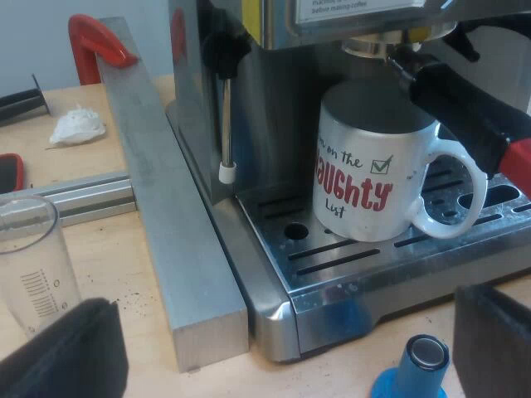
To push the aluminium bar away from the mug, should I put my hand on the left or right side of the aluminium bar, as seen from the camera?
right
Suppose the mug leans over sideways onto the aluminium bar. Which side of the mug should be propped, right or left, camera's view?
left
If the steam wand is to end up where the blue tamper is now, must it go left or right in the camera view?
right
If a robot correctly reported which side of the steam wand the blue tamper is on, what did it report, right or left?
right
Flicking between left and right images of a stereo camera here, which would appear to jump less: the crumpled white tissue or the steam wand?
the crumpled white tissue
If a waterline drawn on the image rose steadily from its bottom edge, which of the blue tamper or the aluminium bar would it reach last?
the aluminium bar
